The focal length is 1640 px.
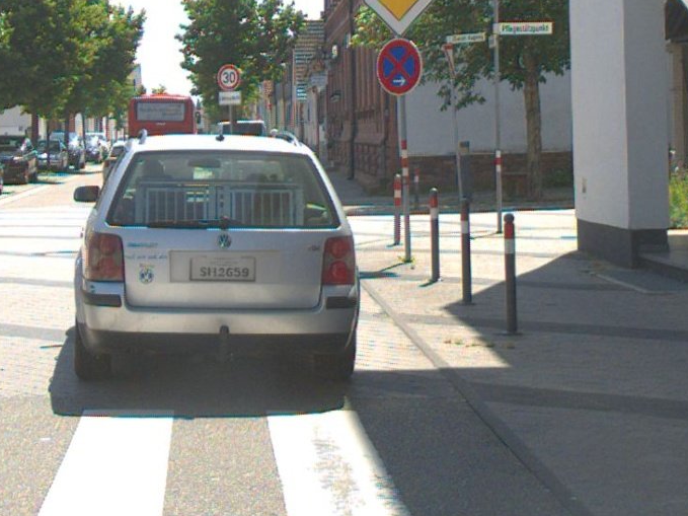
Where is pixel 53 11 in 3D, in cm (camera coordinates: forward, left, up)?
(6250, 1127, 910)

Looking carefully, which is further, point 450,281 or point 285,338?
point 450,281

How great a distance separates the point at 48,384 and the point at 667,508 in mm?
4260

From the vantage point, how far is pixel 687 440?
308 inches

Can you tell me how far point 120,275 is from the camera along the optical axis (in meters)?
9.10

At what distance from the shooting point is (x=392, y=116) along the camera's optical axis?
133 ft

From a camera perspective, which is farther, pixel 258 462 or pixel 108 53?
pixel 108 53

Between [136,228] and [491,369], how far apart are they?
2.62 m

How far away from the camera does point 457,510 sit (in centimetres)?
670

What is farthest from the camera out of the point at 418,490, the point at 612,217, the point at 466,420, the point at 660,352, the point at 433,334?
the point at 612,217

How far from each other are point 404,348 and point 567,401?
2366 mm

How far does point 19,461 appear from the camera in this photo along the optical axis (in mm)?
7515

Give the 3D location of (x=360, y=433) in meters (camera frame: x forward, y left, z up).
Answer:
(8.36, -0.07, -0.84)

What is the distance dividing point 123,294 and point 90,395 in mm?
675

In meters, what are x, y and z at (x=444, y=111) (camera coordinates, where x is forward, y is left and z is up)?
(40.26, -2.45, 3.45)

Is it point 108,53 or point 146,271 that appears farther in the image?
point 108,53

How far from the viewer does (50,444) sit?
26.4 feet

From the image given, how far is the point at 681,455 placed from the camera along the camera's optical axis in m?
7.54

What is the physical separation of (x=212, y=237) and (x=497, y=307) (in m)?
5.13

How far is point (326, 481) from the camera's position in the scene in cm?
724

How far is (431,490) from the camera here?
702cm

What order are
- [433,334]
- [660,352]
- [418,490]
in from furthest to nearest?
[433,334]
[660,352]
[418,490]

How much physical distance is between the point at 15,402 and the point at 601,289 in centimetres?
702
